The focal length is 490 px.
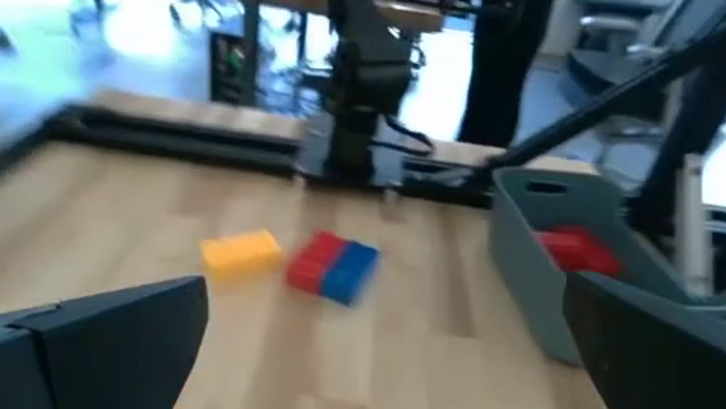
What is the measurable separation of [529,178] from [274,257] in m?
0.273

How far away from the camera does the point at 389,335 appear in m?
0.392

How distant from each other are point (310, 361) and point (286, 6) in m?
1.544

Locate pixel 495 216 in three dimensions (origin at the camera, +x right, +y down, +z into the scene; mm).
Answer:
(128, 12, 484)

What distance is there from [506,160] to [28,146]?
1.751ft

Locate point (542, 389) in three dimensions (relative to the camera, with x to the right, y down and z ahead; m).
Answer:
(0.134, 0.139, 0.371)

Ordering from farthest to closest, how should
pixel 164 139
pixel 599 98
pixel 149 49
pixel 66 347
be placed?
pixel 149 49 → pixel 164 139 → pixel 599 98 → pixel 66 347

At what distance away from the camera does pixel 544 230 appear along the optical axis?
536mm

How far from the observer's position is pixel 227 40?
7.541 feet

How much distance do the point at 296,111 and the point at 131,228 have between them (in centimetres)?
203.3

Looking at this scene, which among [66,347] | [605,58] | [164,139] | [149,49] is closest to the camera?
[66,347]

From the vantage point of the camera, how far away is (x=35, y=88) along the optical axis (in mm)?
2505

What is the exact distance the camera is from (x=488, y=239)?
20.86 inches

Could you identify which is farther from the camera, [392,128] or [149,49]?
[149,49]

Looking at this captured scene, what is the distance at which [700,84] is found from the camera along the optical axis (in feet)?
1.666

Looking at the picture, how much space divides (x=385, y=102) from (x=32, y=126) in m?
0.407

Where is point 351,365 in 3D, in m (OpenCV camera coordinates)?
(-0.009, 0.119, 0.361)

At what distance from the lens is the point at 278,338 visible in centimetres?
37.2

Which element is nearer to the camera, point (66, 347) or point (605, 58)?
point (66, 347)

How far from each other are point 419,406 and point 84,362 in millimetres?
309

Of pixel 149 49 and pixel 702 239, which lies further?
pixel 149 49

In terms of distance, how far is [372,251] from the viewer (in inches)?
17.79

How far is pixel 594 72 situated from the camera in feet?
7.380
